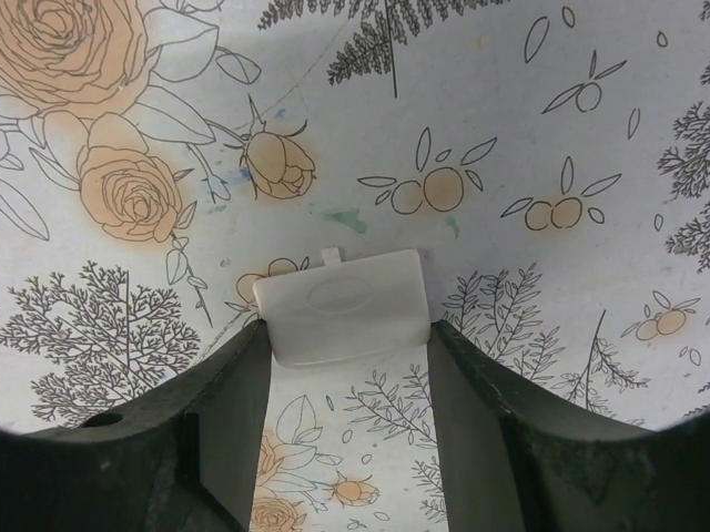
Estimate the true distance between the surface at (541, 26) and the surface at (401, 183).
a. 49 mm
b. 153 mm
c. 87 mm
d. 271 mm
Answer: a
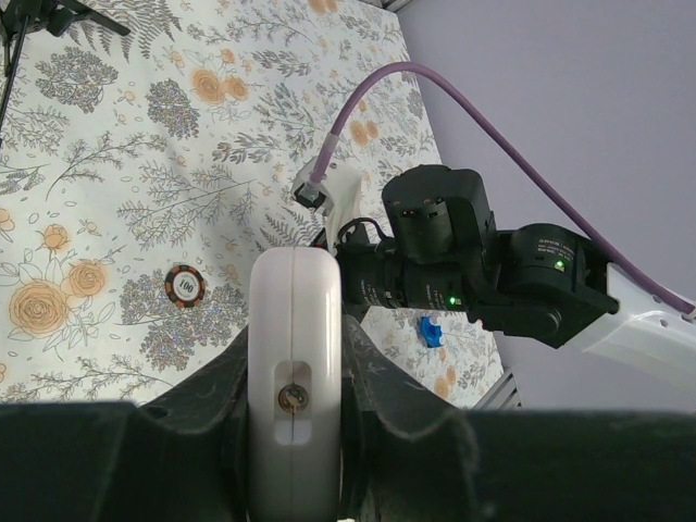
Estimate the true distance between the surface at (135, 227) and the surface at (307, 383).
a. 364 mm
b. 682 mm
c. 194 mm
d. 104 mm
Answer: a
